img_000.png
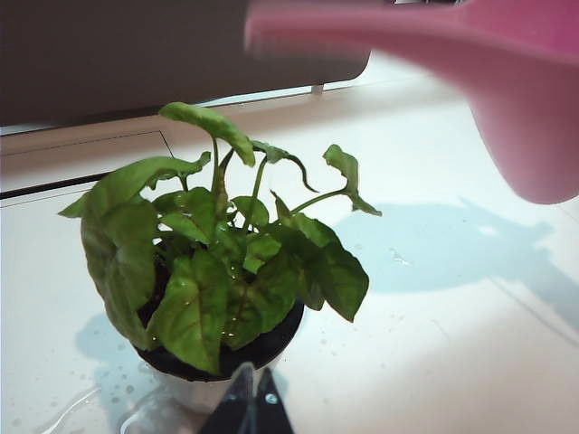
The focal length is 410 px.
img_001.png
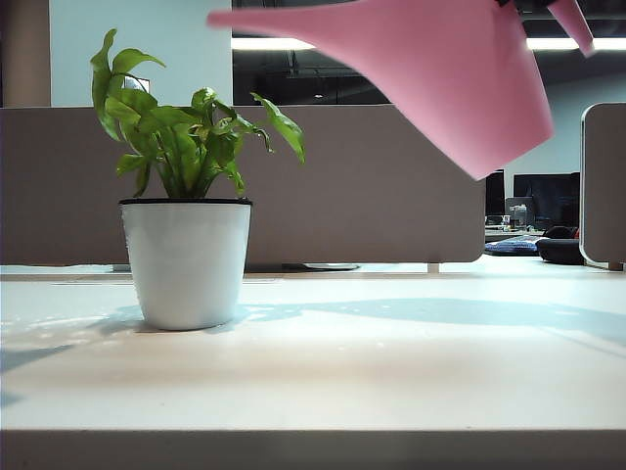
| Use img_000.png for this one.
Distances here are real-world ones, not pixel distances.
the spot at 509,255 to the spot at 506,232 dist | 4.5 cm. |
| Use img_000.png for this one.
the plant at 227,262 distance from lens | 22.5 cm. |
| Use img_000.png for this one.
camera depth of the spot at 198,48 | 62.9 cm. |
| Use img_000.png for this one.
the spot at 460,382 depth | 41.7 cm. |
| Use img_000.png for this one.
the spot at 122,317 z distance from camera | 16.9 cm. |
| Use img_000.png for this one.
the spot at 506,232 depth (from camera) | 58.8 cm. |
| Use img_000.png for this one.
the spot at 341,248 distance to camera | 24.4 cm. |
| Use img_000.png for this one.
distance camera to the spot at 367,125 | 75.1 cm. |
